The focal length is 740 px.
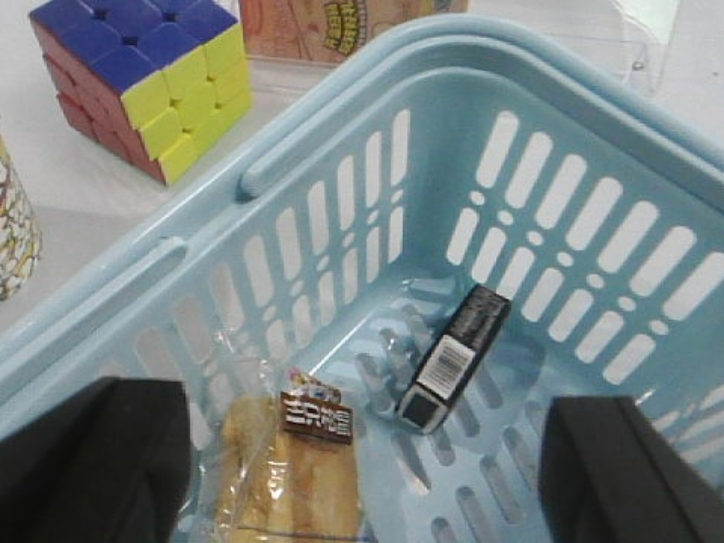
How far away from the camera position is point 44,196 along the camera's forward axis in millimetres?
496

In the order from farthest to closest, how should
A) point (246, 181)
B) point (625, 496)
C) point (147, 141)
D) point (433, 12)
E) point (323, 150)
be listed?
point (433, 12), point (147, 141), point (323, 150), point (246, 181), point (625, 496)

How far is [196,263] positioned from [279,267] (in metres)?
0.062

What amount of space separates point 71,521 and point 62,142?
48.3 cm

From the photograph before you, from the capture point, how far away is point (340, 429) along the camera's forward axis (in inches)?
14.69

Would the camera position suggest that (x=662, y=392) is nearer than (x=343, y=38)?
Yes

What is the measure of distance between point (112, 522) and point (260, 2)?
0.479 m

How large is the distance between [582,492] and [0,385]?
0.687 ft

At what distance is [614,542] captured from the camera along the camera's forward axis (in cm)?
8.1

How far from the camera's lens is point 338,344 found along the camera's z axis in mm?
444

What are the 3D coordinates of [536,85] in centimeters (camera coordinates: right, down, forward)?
(7.7, -8.2, 32.6)

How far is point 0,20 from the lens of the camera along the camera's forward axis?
1.875 feet

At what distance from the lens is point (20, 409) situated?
0.256 m

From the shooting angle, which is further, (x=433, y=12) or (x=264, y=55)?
(x=264, y=55)

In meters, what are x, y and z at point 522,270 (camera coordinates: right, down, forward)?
(0.090, 0.000, 0.413)

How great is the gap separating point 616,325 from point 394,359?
129 millimetres

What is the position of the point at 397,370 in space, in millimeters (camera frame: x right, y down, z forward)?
(21, 59, 440)

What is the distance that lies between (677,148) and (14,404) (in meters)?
0.268

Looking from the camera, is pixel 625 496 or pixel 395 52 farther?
pixel 395 52

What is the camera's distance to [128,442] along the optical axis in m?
0.096

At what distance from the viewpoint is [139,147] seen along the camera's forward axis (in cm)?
47.2

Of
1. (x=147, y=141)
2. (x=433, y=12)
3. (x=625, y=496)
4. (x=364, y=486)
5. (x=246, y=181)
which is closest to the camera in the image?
(x=625, y=496)

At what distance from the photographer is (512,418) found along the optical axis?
42.7 centimetres
